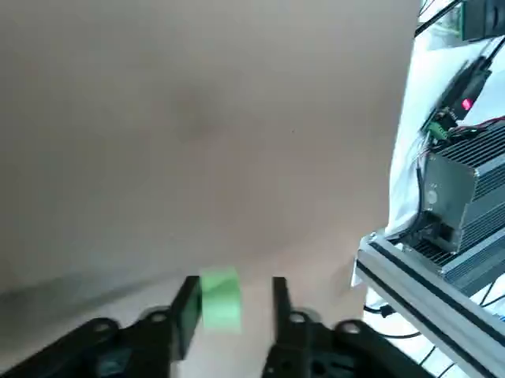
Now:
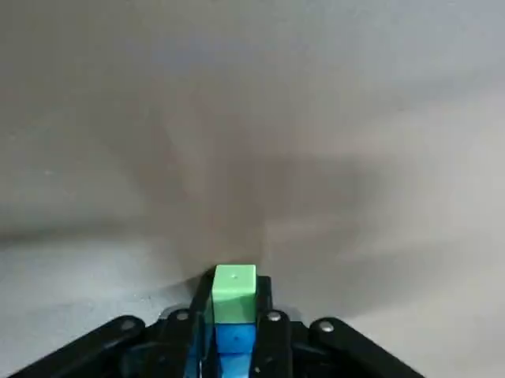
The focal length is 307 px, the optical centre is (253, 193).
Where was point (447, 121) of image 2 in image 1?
[119, 298]
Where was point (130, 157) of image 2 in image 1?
out of view
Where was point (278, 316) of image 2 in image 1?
on the gripper
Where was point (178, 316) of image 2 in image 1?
on the gripper
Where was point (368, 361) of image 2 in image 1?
on the gripper
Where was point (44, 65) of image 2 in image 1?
out of view
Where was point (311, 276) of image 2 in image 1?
out of view
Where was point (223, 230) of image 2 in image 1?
out of view
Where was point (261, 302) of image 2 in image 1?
on the gripper
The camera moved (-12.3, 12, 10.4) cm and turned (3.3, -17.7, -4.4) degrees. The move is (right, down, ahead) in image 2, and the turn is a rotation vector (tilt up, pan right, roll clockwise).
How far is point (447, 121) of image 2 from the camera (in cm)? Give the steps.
In image 1: (119, 298)
Lens distortion: small
Without the rotation = (119, 298) rotated by (-3.3, 17.7, 4.4) degrees = (212, 302)
Disparity in x = 212 - 447 = -235 px
Pixels from centre = 212 - 253 = -41 px
Depth = (focal length · move right - pixels from centre · move ahead) / disparity = (307 · (-12.3) - (-41) · 10.4) / (-235) = (-3776.1 - (-426.4)) / (-235) = -3349.7 / (-235) = 14.3 cm
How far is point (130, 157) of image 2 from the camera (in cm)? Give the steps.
In image 1: out of view, so can't triangulate
Depth by eye ≈ 12.4 cm
